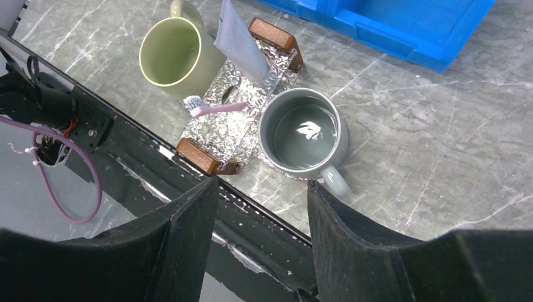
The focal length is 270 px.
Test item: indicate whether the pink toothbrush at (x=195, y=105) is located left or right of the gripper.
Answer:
My answer: left.
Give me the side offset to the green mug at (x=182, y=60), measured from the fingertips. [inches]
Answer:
Approximately 5.2 in to the left.
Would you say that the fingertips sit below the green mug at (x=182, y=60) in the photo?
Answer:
Yes.
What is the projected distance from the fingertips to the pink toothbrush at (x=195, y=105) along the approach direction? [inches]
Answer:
3.3 in forward.
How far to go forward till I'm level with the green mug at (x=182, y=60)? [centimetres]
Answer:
The green mug at (x=182, y=60): 29.3 cm.
